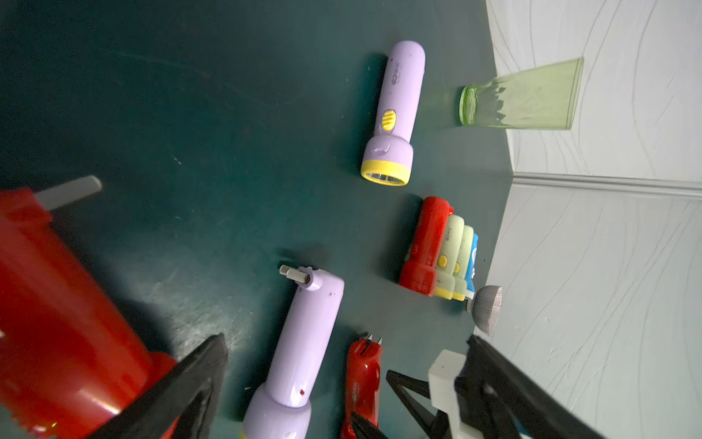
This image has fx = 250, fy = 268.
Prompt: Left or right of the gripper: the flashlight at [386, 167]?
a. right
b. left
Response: a

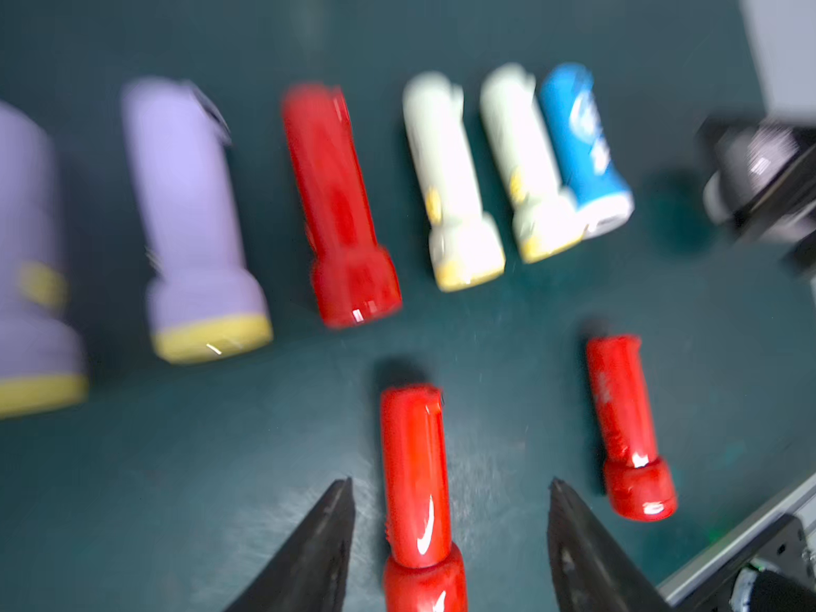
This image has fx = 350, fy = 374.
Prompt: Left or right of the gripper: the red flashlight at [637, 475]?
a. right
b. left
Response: a

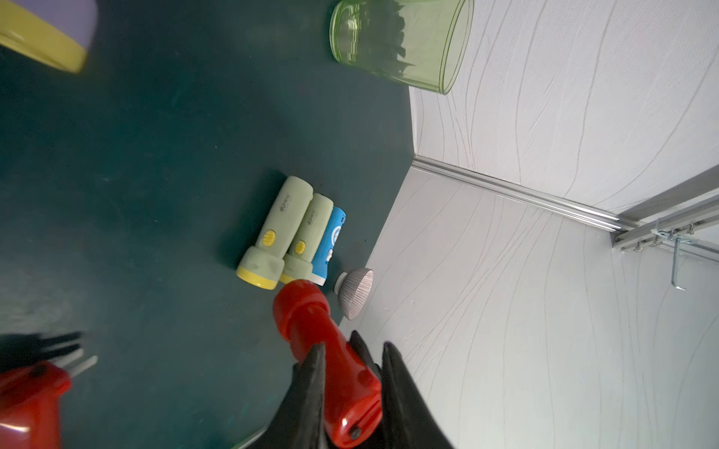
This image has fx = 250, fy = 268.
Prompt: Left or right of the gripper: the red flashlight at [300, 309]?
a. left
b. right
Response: a

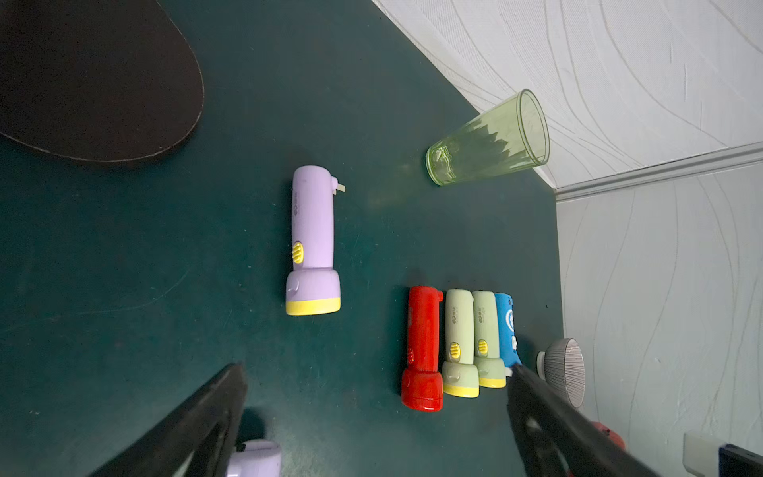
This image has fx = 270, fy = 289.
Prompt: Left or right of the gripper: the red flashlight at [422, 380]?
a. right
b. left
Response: a

